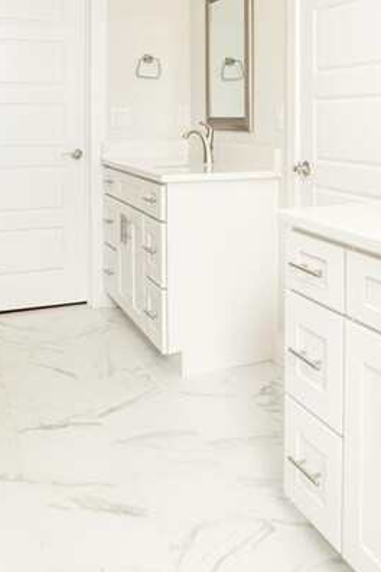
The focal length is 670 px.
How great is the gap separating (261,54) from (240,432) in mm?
1639

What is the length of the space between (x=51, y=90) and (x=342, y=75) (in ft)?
6.64

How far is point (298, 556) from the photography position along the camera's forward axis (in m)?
1.82

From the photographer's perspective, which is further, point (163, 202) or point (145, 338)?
point (145, 338)

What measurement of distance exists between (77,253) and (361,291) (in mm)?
2788

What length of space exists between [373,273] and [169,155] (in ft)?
9.13

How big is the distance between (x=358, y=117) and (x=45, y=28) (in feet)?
7.21

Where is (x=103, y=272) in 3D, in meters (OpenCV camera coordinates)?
(-0.48, -0.10, 4.00)

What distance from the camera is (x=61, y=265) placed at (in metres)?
4.04

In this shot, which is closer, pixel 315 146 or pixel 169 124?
pixel 315 146

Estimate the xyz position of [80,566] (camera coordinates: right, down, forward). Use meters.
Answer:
(-0.25, 0.65, 1.86)

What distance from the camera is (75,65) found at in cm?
383

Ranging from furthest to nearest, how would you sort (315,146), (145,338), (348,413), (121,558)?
(145,338) → (315,146) → (121,558) → (348,413)

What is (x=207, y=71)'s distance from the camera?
371 cm

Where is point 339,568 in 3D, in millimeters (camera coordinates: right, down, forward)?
(371, 661, 1775)

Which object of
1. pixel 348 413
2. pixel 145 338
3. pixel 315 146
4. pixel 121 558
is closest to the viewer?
pixel 348 413

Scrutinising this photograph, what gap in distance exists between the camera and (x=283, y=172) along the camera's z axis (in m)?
2.91

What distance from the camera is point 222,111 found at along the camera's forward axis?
3.49 meters

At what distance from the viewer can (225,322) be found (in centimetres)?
304

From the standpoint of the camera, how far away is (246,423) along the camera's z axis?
2545mm

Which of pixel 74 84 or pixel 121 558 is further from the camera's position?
pixel 74 84

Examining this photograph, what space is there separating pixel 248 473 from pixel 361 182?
3.29 feet

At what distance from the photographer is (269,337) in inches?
123
